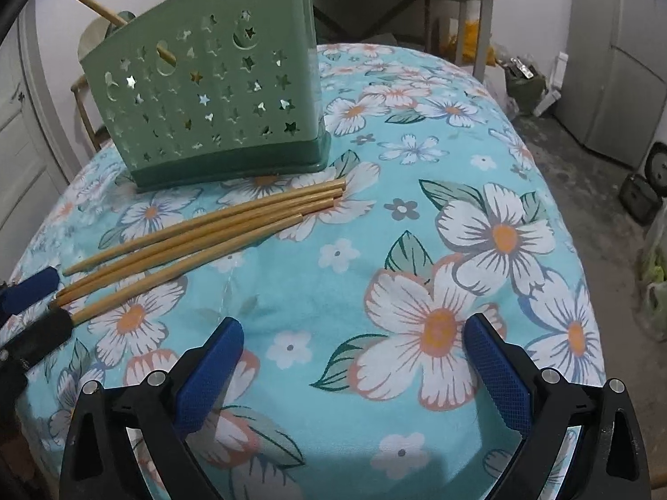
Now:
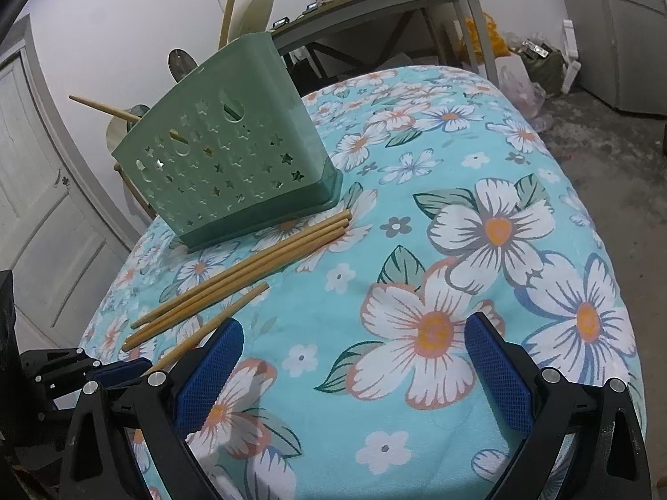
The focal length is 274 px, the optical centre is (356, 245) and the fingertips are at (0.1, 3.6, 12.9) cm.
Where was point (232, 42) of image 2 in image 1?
out of view
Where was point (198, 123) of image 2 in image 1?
[196, 41]
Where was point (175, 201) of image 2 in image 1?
[136, 129]
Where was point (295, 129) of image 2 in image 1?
[308, 75]
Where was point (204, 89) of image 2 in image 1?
[219, 3]
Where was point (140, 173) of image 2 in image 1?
[106, 90]
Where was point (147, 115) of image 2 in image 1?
[137, 20]
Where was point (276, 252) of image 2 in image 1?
[255, 211]
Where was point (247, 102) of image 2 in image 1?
[265, 30]
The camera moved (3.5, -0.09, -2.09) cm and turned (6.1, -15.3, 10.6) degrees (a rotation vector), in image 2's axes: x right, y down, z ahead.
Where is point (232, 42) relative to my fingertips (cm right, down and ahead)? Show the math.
Match in image 1: out of view, so can't triangulate
Depth ≈ 11.8 cm
Right of the camera ≈ -7.5 cm
Down from the camera ≈ -12.2 cm
Offset = (right, down, depth) - fingertips = (-7.5, -12.2, 11.8) - (0.1, 3.6, 12.9) = (-7.6, -15.8, -1.1) cm
Between the fingers? no
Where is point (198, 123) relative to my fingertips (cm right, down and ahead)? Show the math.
Match in image 1: (196, 41)
Lens distortion: too large to triangulate
Depth ≈ 15.7 cm
Right of the camera ≈ -11.3 cm
Down from the camera ≈ -8.7 cm
Offset = (right, down, depth) - fingertips = (-11.3, -8.7, 15.7) - (0.1, 3.6, 12.9) = (-11.4, -12.3, 2.8) cm
Between the fingers? no
